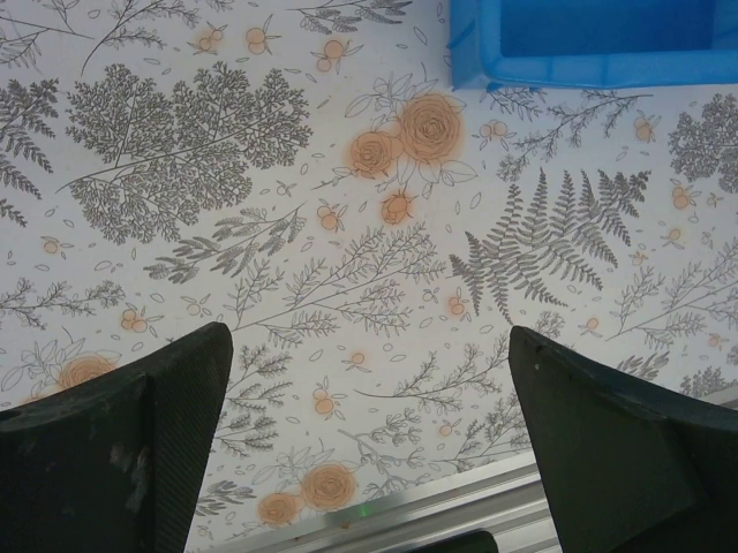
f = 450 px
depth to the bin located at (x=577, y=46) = 0.292 meters
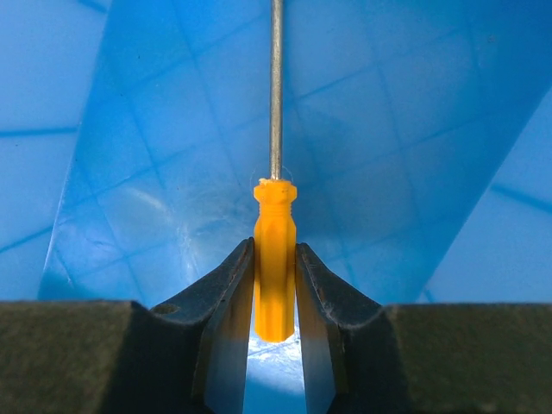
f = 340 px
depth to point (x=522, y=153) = 0.138 meters
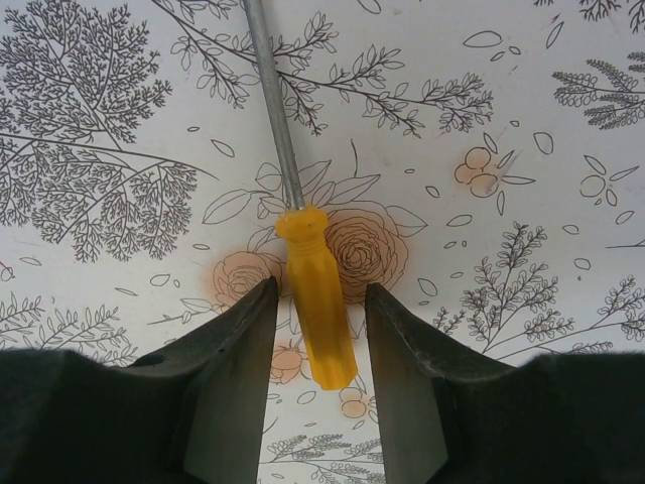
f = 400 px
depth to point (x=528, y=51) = 0.119 meters
